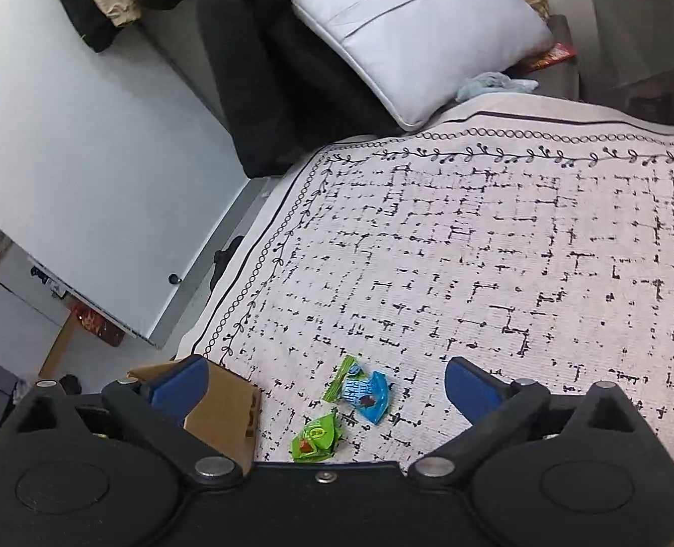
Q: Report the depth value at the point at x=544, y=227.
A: Roughly 31.0cm from the viewpoint.
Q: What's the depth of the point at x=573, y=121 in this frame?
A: It's about 33.8cm away.
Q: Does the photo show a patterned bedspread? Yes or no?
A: yes
